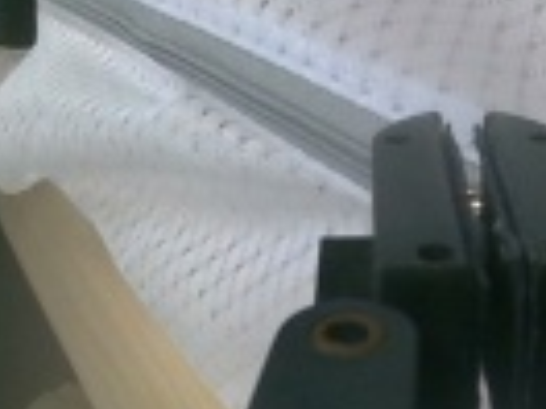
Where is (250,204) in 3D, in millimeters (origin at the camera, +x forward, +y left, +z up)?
(200, 4, 0)

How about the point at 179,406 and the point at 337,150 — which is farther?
the point at 179,406

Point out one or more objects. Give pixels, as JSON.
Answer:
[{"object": "grey band", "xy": [217, 68]}]

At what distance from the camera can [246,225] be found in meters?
0.203

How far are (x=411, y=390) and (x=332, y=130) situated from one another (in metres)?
0.110

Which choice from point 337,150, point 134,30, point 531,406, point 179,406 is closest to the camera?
point 531,406

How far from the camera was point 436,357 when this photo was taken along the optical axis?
7.7 cm

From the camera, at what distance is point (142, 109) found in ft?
0.713

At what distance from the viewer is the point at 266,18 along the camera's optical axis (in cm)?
18.8

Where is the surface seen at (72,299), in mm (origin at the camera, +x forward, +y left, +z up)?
(363, 76, -36)

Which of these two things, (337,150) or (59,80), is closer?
(337,150)

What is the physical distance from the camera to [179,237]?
8.54 inches

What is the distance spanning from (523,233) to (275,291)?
0.121 meters

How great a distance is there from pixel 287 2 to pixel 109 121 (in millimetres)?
60

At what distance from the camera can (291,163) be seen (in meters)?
0.183

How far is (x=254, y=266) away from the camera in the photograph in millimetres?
200

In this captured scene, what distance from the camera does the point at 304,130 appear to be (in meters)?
0.176
